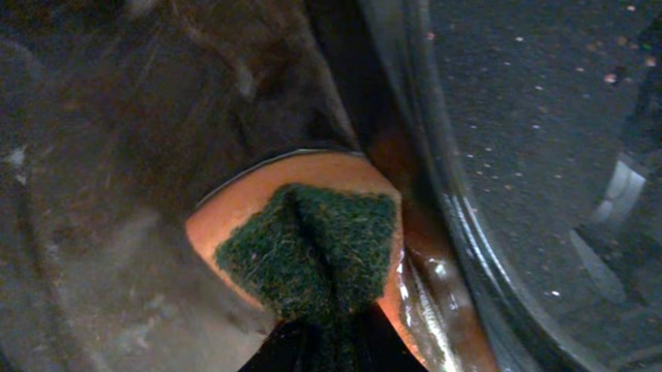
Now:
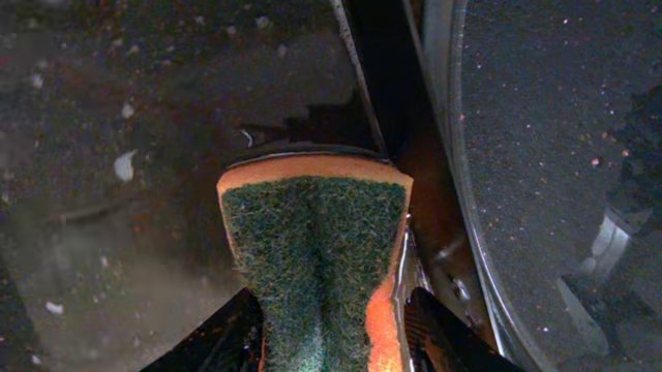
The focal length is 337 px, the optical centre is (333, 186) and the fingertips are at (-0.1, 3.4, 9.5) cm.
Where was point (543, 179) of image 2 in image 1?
[542, 108]
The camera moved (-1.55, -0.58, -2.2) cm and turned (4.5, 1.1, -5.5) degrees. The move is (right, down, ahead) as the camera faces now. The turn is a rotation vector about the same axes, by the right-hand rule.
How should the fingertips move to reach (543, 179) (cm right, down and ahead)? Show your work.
Match in image 1: (542, 108)
Lens distortion: small
Corrected for the turn = (542, 108) rotated by (-4.5, -1.1, 5.5) degrees = (536, 156)
Shift in y = 156 − 179 = -23 px
Pixels from centre = 156 − 186 = -30 px
Depth = (focal length × move down − pixels from centre × move ahead) / shift = (337 × (-0.58) − (-30) × (-2.2)) / (-23) = (-195.46 − 66) / (-23) = -261.46 / (-23) = 11.4 cm
Right of the camera = (x − centre x) × depth / focal length = (543 − 333) × 11.4 / 337 = 7.1 cm
Down from the camera = (y − centre y) × depth / focal length = (179 − 186) × 11.4 / 337 = -0.2 cm
From the fingertips = (right, down, depth) − fingertips = (7.1, -0.2, 11.4) − (-0.1, 3.4, 9.5) = (7.2, -3.6, 1.9) cm
Between the fingers? no
